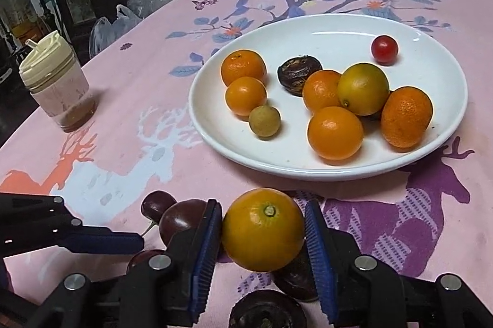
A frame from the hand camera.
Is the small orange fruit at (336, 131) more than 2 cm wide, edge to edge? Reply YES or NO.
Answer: YES.
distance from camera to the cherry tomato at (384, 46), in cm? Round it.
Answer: 28
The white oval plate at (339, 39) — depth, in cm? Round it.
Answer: 33
